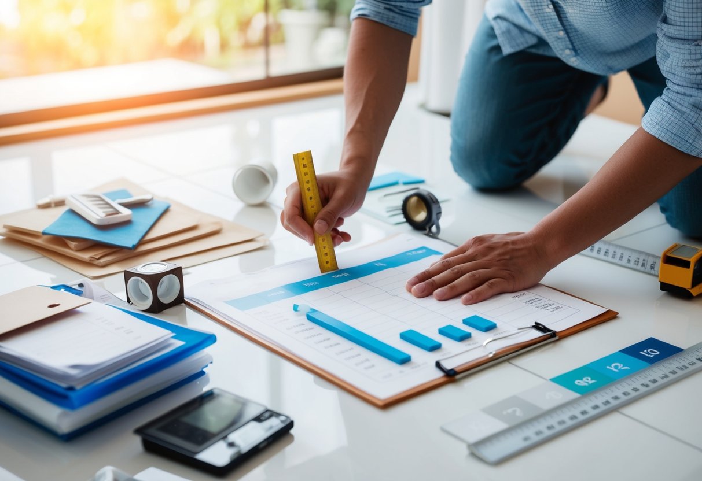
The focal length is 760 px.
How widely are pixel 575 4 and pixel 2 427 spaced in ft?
4.01

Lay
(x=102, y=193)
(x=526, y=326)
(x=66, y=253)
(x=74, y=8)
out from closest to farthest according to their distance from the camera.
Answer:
(x=526, y=326) → (x=66, y=253) → (x=102, y=193) → (x=74, y=8)

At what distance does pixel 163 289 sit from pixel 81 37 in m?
3.25

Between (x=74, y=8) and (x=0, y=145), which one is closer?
(x=0, y=145)

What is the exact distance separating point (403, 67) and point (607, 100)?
5.06 ft

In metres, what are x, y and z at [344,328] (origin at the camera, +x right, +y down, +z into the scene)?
(-0.01, 0.13, 1.13)

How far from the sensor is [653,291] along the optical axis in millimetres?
1380

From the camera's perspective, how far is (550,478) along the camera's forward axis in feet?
2.78

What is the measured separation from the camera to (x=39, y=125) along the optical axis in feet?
8.20

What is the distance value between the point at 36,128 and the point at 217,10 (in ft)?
7.34

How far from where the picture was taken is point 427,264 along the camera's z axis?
55.5 inches

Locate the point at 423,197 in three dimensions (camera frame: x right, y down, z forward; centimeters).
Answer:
(15, -9, 158)

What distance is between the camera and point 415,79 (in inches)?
137

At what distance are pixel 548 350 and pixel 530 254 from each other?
0.20 m

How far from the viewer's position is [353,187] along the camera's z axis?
1.37 meters

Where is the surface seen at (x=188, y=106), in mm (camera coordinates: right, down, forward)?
(-593, -490, 2777)

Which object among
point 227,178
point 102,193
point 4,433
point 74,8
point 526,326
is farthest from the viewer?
point 74,8

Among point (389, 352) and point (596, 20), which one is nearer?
point (389, 352)

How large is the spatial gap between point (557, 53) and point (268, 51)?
1642 millimetres

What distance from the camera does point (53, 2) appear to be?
3.75 metres

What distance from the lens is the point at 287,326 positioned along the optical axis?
1.15m

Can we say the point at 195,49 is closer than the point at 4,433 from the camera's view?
No

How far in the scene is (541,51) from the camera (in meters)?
1.86
